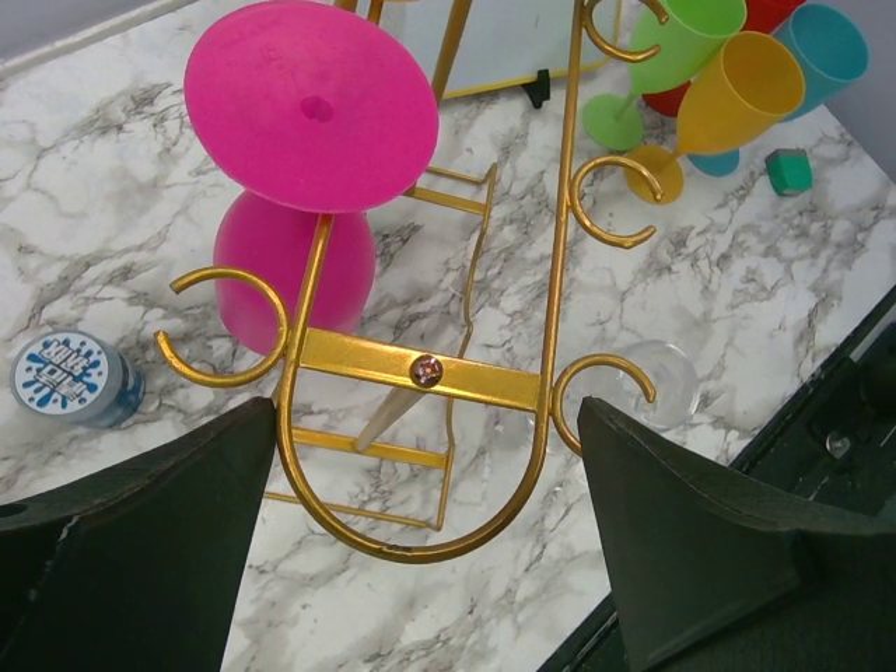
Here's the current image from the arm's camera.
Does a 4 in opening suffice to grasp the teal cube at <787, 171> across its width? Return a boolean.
true
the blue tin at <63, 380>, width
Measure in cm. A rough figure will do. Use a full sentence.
Width-wise, the blue tin at <63, 380> comes in at 6 cm.
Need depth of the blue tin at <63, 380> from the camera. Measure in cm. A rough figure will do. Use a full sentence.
From the viewpoint of this photo, the blue tin at <63, 380> is 38 cm away.
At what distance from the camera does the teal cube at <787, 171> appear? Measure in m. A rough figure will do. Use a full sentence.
The z-distance from the camera to the teal cube at <787, 171> is 0.64 m.
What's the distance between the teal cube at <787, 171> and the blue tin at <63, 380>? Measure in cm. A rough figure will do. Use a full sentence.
As the crow flies, the teal cube at <787, 171> to the blue tin at <63, 380> is 75 cm.
